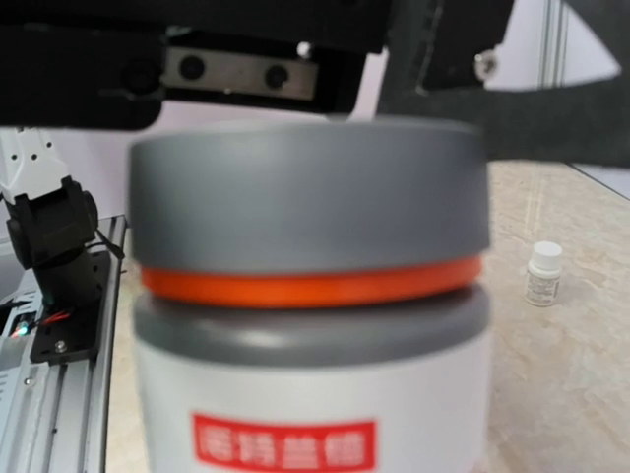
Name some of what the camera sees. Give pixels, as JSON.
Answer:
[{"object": "white bottle", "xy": [310, 384]}, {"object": "red label", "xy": [283, 443]}]

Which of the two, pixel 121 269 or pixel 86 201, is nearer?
pixel 86 201

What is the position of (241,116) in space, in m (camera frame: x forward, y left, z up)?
(0.714, 0.099, 0.174)

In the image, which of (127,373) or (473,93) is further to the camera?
(127,373)

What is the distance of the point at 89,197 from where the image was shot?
0.478 meters

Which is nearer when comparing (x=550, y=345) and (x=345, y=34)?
(x=345, y=34)

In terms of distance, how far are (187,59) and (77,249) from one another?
45.5cm

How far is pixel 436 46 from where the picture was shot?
3.47 inches

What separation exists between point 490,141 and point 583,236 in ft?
1.963

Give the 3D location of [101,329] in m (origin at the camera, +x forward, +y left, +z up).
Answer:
(0.492, 0.215, -0.096)

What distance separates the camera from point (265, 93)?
113 mm

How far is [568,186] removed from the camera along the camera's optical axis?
0.710m

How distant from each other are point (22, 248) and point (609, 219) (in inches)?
27.67

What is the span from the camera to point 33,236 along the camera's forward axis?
1.432ft

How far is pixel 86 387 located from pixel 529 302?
436 mm

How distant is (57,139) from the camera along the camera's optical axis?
0.667 meters

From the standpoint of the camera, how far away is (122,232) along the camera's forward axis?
0.691 meters

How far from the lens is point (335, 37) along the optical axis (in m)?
0.106
